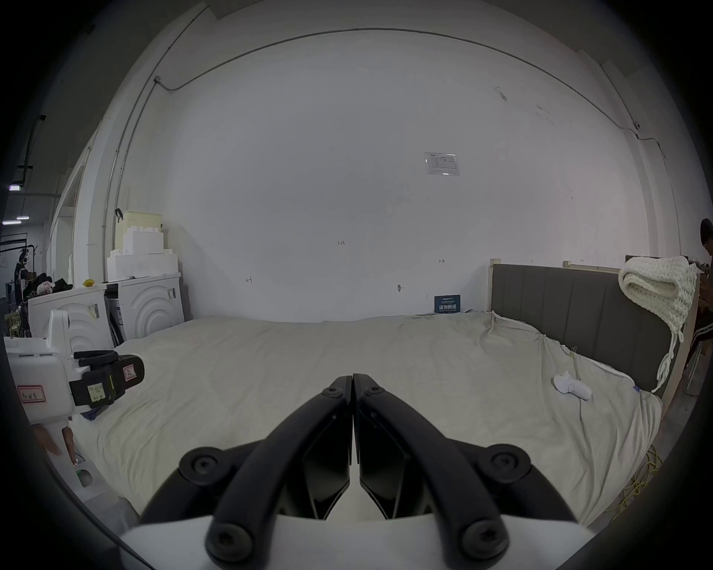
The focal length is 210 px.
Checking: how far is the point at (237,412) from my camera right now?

0.40 metres

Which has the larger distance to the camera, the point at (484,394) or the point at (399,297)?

The point at (399,297)

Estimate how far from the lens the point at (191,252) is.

1.30 metres

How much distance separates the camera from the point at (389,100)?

1.09 metres

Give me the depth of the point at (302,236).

1.25 metres

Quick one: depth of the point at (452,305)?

1.24 metres

